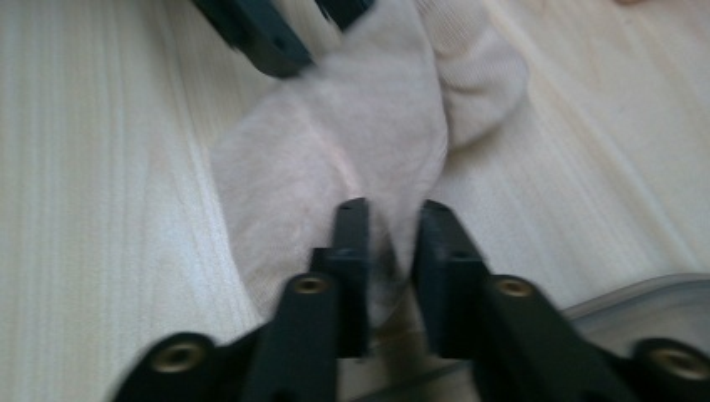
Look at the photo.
[INFO] lens-to-point at <293, 20> distance: 15.9 centimetres
[INFO] camera depth of the sock @ <352, 133>: 11.0 centimetres
[INFO] viewer distance to the point at <119, 123>: 14.3 centimetres
[INFO] depth at the point at <32, 42>: 16.2 centimetres
[INFO] dist the sock @ <352, 133> to the point at <293, 20>: 8.1 centimetres
[INFO] the point at <622, 37> depth estimate: 14.7 centimetres
